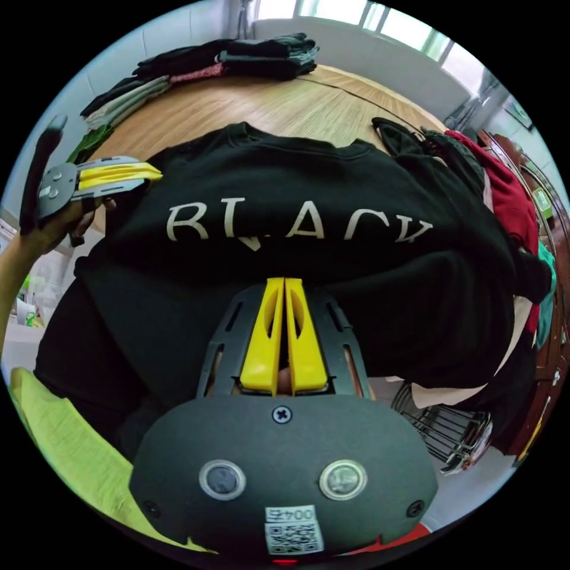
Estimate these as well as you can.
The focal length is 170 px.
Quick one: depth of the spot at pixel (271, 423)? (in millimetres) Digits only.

43

